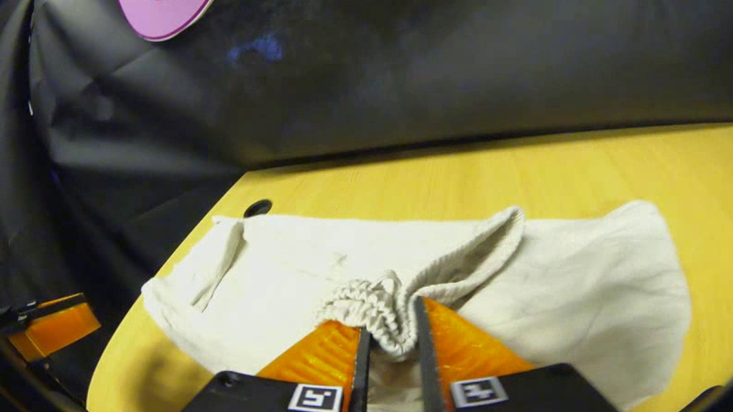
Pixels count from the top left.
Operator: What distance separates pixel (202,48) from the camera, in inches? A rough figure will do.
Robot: 12 inches
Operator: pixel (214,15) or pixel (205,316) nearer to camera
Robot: pixel (205,316)
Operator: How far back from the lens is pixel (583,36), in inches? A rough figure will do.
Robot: 9 inches
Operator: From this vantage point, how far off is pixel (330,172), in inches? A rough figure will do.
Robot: 19 inches
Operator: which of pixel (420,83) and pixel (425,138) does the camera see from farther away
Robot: pixel (425,138)
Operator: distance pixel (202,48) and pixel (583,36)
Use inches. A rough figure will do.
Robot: 20 inches
